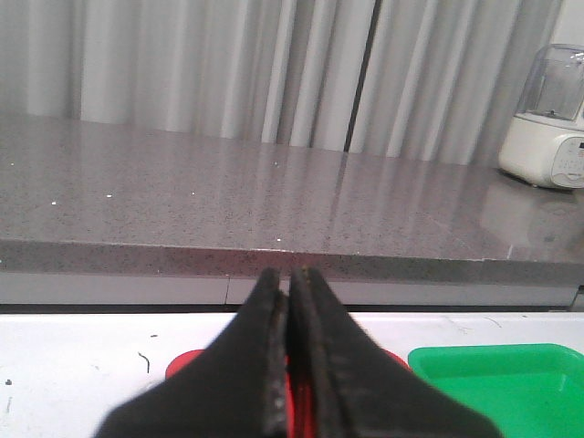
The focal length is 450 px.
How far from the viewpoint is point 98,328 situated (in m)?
0.527

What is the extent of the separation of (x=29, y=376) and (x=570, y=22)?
156.9cm

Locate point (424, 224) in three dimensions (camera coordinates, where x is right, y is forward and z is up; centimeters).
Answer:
(23.0, 78.3, -4.6)

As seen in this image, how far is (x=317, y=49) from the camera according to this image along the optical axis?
1181mm

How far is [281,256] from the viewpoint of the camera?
586 mm

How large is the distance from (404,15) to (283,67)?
0.366 metres

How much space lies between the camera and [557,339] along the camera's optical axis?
669 mm

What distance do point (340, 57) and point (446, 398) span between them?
1.222 metres

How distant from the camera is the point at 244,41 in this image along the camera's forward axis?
1.113 meters

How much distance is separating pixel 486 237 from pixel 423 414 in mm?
780

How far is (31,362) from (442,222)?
0.657m

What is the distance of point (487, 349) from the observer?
1.834 feet

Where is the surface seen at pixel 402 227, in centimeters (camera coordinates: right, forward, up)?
(18.5, 75.4, -4.9)

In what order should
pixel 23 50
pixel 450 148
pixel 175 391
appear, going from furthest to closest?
pixel 450 148 → pixel 23 50 → pixel 175 391

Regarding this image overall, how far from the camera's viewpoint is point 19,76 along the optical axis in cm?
102.7

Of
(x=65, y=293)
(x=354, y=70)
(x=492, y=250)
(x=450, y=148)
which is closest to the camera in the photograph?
(x=65, y=293)

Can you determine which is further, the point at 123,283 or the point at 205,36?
the point at 205,36

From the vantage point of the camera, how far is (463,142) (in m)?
1.406

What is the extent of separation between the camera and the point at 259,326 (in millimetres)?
88

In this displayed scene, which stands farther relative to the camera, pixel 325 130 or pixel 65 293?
pixel 325 130

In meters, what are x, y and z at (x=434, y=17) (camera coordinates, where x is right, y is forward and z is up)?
(0.393, 1.248, 0.501)

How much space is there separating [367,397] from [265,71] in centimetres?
117.8

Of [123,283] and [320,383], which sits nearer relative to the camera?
[320,383]
